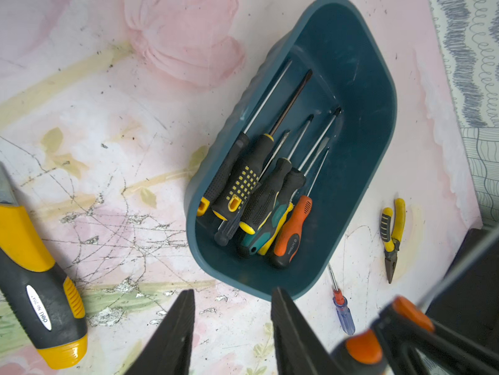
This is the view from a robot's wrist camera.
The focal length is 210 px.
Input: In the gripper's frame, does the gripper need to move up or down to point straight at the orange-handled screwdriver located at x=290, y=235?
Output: down
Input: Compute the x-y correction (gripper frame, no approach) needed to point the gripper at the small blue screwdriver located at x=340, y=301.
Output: 17.1 cm right / 22.2 cm down
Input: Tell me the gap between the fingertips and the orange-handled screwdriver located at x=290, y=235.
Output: 15.5 cm
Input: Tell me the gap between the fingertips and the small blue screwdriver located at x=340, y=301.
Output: 32.2 cm
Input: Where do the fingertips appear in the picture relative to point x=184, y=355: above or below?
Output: above
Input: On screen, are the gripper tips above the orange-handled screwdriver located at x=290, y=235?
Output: no
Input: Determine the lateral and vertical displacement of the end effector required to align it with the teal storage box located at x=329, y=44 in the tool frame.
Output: 9.9 cm right / 10.9 cm up
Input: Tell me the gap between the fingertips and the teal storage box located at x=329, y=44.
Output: 24.0 cm
